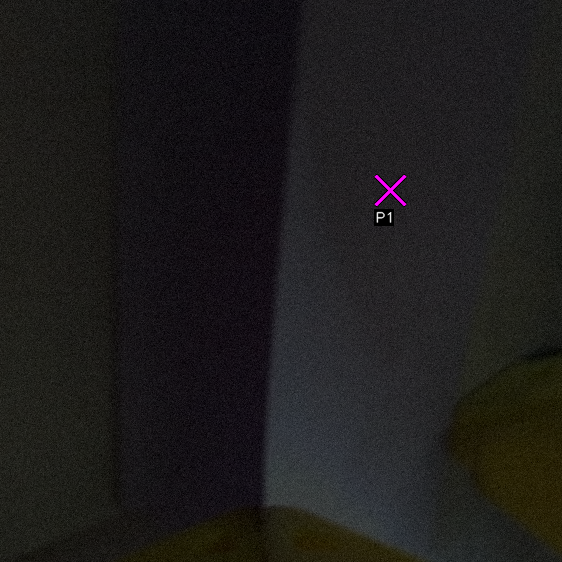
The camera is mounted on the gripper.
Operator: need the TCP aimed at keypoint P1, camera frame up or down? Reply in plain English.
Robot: I'd say up.
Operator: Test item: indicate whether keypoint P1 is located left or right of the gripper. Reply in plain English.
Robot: Right.
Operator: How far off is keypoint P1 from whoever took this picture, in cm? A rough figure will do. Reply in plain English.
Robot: It's roughly 11 cm from the lens.
